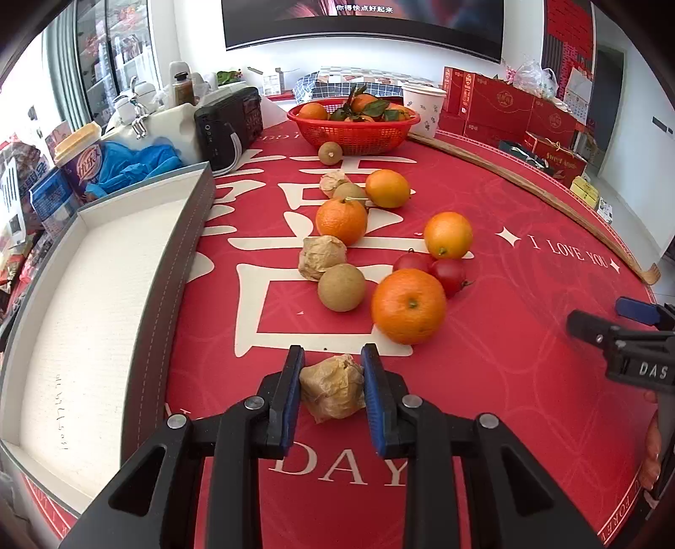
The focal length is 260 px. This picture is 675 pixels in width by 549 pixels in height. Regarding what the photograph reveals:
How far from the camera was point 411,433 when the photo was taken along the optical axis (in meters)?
0.067

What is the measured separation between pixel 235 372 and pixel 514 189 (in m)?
0.348

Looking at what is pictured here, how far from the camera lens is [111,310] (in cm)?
14.5

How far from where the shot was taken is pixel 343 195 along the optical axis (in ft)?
0.621

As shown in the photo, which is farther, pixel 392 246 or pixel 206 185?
pixel 206 185

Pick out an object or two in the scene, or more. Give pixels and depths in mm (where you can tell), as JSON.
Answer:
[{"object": "round brown fruit", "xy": [341, 287], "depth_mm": 133}, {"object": "white-lined grey tray", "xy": [85, 296]}, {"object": "papery brown husk fruit", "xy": [332, 387], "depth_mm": 96}, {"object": "lone brown fruit", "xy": [329, 153], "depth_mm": 248}]

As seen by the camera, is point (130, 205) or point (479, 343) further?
point (130, 205)

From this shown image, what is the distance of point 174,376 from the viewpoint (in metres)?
0.121

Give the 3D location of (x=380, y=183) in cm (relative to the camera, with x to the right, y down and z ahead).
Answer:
(3.9, -8.2, 18.8)

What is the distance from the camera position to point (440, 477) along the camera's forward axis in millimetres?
46

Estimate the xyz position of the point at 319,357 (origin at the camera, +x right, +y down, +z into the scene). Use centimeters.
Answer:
(-0.6, 3.5, 12.9)

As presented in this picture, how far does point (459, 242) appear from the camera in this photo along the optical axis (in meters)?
0.146

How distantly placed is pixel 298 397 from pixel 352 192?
152mm

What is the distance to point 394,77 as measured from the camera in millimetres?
1139

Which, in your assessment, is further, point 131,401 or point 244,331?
point 244,331

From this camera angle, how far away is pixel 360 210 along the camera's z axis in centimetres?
16.5

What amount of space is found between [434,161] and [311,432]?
0.317m

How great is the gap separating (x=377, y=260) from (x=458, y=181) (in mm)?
168
